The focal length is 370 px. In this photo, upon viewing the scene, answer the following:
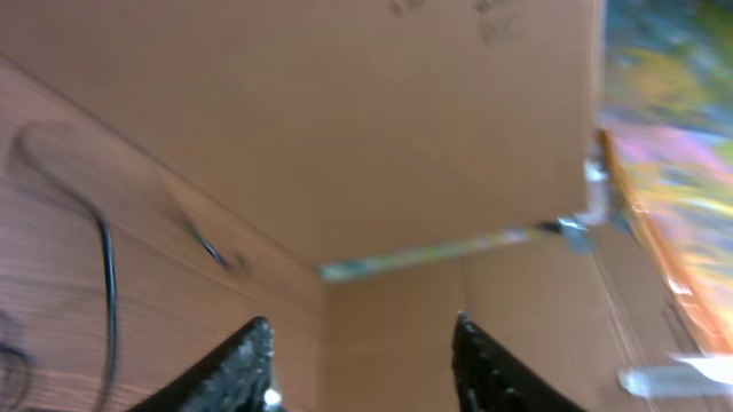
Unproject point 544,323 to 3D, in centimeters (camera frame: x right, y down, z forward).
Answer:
(40.0, 26.4, 83.6)

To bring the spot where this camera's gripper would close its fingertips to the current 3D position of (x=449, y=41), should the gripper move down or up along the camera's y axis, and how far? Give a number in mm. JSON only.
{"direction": "up", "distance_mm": 263}

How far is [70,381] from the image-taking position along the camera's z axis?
1.605 ft

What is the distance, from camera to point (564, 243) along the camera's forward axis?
0.903 m

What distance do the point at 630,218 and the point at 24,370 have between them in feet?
3.700

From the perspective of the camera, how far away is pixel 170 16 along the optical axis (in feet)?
1.570

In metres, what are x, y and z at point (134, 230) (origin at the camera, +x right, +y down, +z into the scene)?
(-0.396, 0.041, 0.627)

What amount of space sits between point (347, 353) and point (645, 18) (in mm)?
1368

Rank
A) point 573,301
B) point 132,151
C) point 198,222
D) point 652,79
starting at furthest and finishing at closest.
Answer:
point 652,79
point 573,301
point 198,222
point 132,151

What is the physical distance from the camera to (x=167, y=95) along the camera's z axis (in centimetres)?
58.0

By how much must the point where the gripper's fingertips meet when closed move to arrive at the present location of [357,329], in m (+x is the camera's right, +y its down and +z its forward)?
(-0.026, 0.307, 0.940)

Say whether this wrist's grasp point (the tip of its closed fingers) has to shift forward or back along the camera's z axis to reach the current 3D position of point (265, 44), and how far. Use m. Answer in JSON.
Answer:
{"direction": "forward", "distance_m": 0.416}

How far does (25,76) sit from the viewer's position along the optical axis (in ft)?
1.753

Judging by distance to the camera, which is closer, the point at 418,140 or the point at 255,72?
the point at 255,72

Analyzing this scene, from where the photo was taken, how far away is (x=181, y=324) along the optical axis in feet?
2.174

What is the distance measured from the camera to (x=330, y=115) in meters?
0.621

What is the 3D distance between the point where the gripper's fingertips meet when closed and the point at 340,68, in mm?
509

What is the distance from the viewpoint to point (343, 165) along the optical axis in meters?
0.731

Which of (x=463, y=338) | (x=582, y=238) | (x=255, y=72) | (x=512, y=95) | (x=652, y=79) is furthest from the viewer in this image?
(x=652, y=79)

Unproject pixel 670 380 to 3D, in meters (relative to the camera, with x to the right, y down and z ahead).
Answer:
(0.573, 0.329, 0.697)

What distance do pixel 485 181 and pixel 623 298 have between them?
394 millimetres

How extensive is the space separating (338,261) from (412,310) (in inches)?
10.16

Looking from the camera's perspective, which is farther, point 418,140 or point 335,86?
point 418,140

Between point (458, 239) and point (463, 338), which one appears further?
point (458, 239)

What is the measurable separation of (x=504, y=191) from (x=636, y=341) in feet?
1.310

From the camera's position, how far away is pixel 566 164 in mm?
737

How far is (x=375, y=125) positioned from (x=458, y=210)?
1.117 ft
